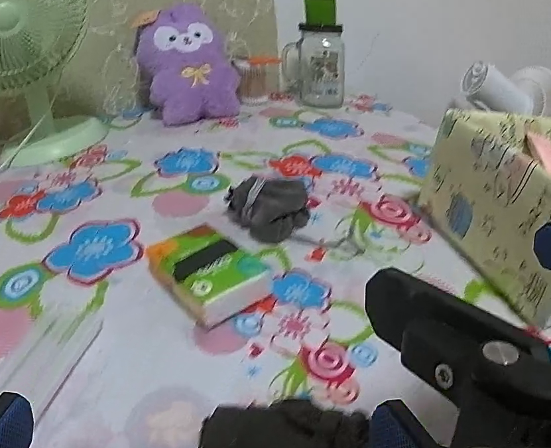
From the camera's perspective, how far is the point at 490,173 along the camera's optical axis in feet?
0.85

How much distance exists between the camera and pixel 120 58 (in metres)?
0.63

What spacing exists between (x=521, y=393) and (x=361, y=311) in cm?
20.5

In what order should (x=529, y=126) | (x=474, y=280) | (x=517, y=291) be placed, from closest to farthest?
(x=517, y=291)
(x=474, y=280)
(x=529, y=126)

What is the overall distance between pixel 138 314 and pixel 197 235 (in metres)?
0.07

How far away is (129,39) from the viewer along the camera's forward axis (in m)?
0.62

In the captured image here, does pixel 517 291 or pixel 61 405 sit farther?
pixel 517 291

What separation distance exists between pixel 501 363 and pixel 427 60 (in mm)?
941

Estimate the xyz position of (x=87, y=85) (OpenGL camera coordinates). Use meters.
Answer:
(-0.312, 0.251, -0.626)

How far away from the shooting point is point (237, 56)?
687 mm

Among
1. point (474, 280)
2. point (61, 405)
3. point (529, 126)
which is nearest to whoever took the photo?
point (61, 405)

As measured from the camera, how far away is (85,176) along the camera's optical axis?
435mm

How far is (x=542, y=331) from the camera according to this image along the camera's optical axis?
233 millimetres

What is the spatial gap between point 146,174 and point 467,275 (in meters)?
0.33

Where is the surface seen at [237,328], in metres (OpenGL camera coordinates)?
(-0.022, -0.062, -0.236)

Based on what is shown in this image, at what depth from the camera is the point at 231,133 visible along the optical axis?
54.1cm

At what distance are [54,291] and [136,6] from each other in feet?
1.79

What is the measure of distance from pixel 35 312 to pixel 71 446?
0.380ft

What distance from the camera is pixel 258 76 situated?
65.0cm

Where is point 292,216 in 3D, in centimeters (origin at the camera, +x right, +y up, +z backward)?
(1.4, 0.6, -32.0)

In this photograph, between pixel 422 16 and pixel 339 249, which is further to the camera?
pixel 422 16

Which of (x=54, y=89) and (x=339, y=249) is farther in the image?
(x=54, y=89)

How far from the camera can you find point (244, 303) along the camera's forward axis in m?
0.24
